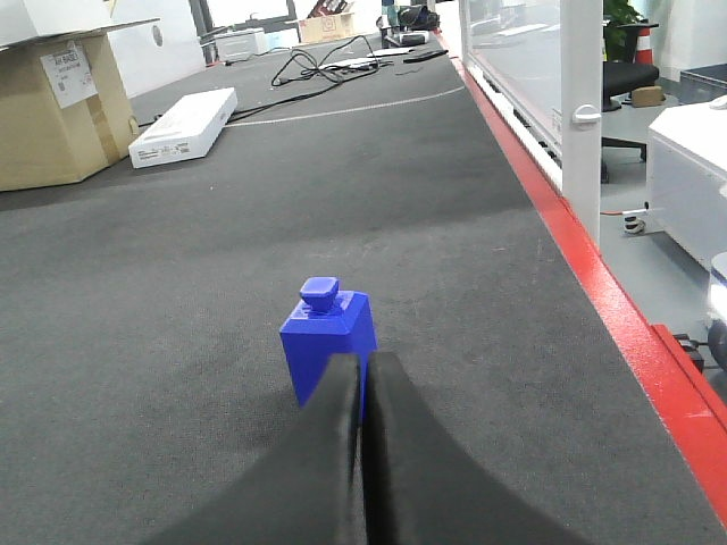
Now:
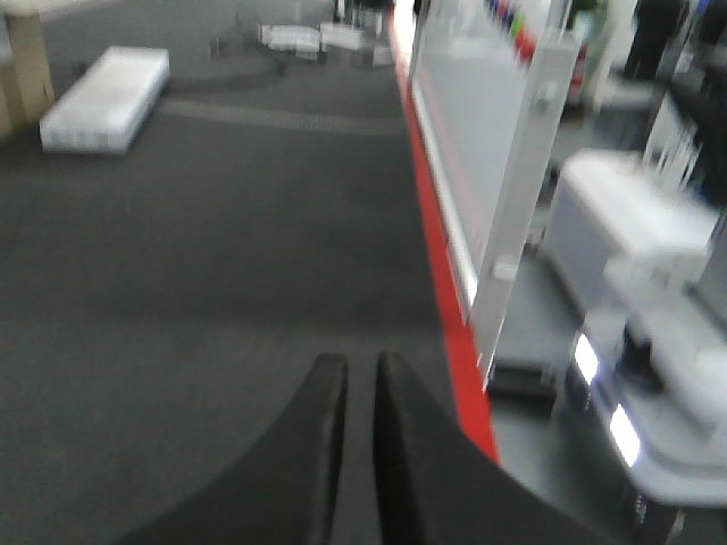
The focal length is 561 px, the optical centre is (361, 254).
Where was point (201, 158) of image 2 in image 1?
[273, 147]
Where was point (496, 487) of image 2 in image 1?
on the gripper
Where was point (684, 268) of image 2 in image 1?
out of view
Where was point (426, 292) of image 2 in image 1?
[511, 186]
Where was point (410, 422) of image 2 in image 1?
on the gripper
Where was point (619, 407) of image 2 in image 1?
out of view
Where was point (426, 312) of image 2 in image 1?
[514, 199]
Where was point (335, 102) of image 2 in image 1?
[394, 91]
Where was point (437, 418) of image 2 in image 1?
on the gripper
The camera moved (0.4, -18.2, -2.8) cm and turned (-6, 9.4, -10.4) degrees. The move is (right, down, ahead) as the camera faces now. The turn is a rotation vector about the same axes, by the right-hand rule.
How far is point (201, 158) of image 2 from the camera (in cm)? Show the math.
In image 1: (273, 147)
Lens distortion: small
Corrected for the turn = (273, 147) rotated by (6, -9.4, 10.4) degrees = (200, 56)
Disparity in y = 56 − 158 = -102 px
Pixels from centre = 56 − 254 = -198 px
Depth = (focal length × move down − pixels from centre × move ahead) ÷ disparity = (561 × (-18.2) − (-198) × (-2.8)) ÷ (-102) = (-10210.2 − 554.4) ÷ (-102) = -10764.6 ÷ (-102) = 105.5 cm
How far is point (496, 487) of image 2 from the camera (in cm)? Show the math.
In image 1: it moves with the camera, so can't triangulate
Estimated depth ≈ 7.4 cm
